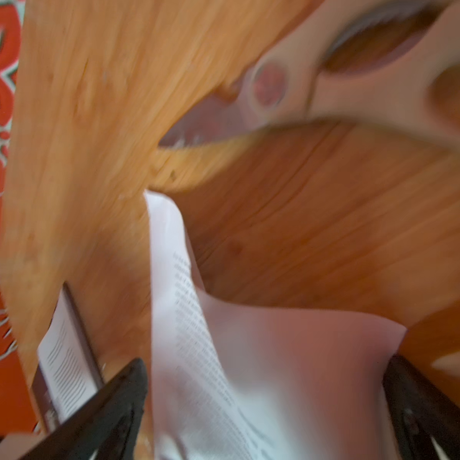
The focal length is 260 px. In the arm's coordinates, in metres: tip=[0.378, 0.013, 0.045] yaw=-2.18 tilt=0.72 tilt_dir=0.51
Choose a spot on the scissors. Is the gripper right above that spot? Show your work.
Scissors: at (346, 91)
Going straight down, the gripper lands at: (306, 331)
Error right in the image ≈ 0.016 m
Error up in the image ≈ 0.092 m
Image right, in the arm's axes = (cos(yaw), sin(yaw)) = (cos(-2.18), sin(-2.18)) = (-0.572, -0.820)
Image up, in the arm's axes = (-sin(yaw), cos(yaw)) = (0.820, -0.572)
Move = error right × image right + error up × image up = 0.016 × (-0.572, -0.820) + 0.092 × (0.820, -0.572) = (0.066, -0.066) m
Goal = tip + move = (0.378, 0.013) + (0.066, -0.066) = (0.444, -0.053) m
Distance to move = √(0.066² + (-0.066)²) = 0.093 m
Lined up (within 0.02 m)? 0.093 ≥ 0.02, so no
